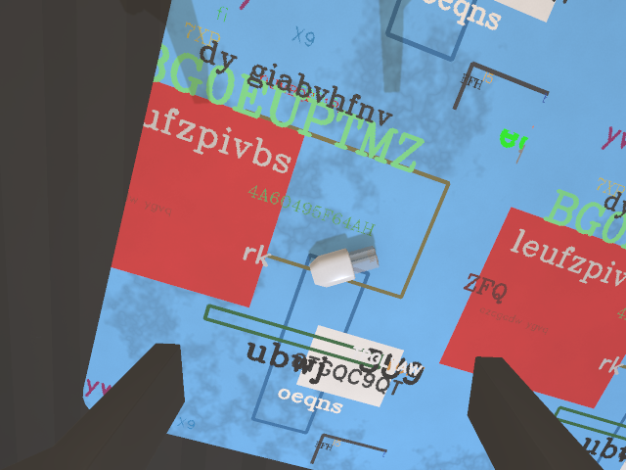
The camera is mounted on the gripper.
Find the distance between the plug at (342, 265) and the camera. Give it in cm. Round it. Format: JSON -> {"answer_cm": 20}
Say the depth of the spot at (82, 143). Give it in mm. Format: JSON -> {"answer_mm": 192}
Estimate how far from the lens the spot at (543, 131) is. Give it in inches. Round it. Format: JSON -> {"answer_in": 8}
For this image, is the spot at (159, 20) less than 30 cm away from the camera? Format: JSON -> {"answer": true}
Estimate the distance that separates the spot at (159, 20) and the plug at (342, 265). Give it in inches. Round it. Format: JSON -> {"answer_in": 6}
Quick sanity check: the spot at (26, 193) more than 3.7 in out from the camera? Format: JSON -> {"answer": true}
